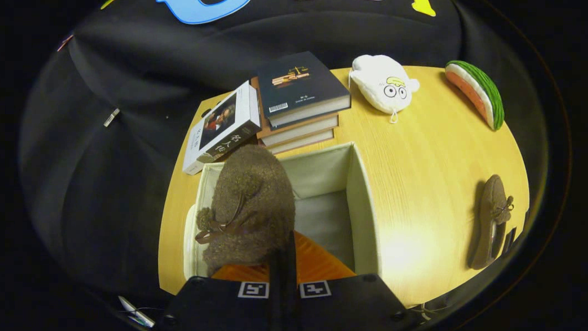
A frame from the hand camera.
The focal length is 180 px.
Tell me the distance between the camera and the point at 345,125.

about 422 mm

Pick the nearer of the table at 423,177 and the point at 151,127.

the table at 423,177

Answer this for the image: the white plush toy at 381,87 closer to the camera than the point at 321,263? Write 1 for yes and 0 for no.

0

what depth is the point at 307,171 at

about 240 mm

the depth at the point at 360,80?

about 364 mm

